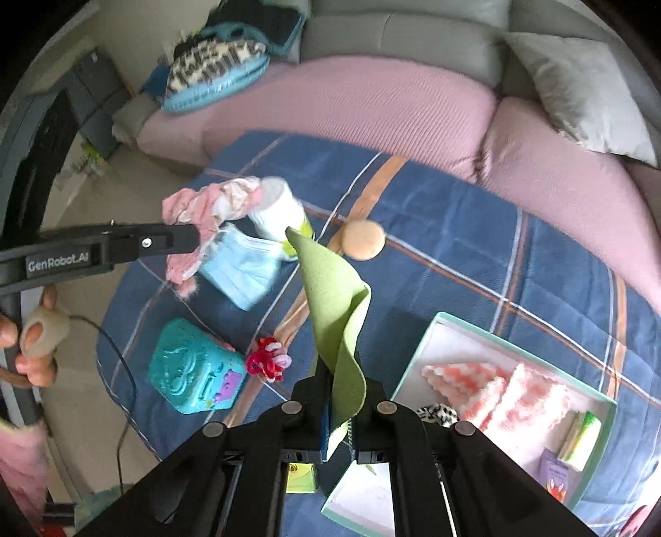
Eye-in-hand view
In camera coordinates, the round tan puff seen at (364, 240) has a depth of twenty-nine centimetres.
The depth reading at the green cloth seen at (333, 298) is nine centimetres.
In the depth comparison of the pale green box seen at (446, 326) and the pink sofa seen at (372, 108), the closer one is the pale green box.
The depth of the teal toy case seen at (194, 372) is twenty centimetres.
